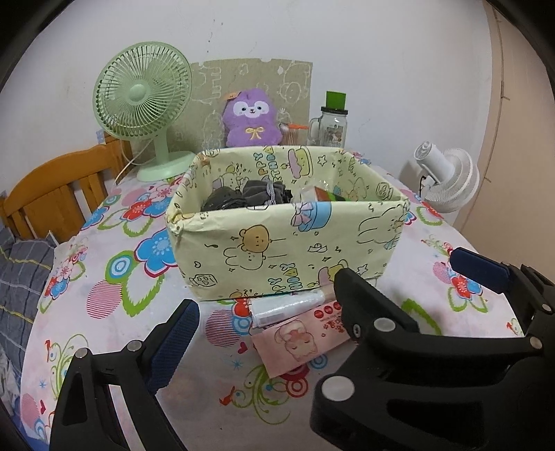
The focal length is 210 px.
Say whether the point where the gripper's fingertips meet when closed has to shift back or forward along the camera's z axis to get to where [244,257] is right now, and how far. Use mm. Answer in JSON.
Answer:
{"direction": "forward", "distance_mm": 22}

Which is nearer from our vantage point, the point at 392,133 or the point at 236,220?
the point at 236,220

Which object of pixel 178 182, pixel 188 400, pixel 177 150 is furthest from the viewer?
pixel 177 150

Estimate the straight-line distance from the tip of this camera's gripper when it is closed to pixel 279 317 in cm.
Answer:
4.7

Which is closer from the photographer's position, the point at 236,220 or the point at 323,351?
the point at 236,220

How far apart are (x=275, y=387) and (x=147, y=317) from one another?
13.6 cm

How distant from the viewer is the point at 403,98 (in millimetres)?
560

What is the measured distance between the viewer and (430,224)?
1.026 feet

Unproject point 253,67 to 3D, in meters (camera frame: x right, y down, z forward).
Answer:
(-0.073, -0.489, 0.447)

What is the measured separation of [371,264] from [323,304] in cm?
6.2

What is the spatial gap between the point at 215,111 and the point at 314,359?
626 millimetres

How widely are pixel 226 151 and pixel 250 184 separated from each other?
0.175 feet

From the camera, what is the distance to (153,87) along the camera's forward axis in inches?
10.46

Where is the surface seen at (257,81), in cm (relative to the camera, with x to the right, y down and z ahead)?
(-6.4, -45.8, 47.6)

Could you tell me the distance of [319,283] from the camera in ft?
0.64

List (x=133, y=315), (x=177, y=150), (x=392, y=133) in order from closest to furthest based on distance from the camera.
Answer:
(x=133, y=315), (x=177, y=150), (x=392, y=133)

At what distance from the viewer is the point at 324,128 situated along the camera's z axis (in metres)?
0.49

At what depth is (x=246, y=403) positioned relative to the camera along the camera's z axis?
0.12 meters

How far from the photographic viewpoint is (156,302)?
18.5 centimetres

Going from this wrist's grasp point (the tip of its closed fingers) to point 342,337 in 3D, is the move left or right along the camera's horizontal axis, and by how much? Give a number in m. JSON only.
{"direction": "right", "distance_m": 0.052}

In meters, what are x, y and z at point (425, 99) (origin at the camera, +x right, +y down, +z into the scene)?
(0.585, -0.578, 0.561)

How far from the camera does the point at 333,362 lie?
151mm

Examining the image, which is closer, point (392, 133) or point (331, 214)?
point (331, 214)

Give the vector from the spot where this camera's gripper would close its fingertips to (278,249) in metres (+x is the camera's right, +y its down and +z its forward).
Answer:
(-0.001, -0.030, 0.022)

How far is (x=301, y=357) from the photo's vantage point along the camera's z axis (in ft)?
0.48

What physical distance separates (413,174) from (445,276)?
2.530 ft

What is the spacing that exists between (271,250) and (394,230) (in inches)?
4.32
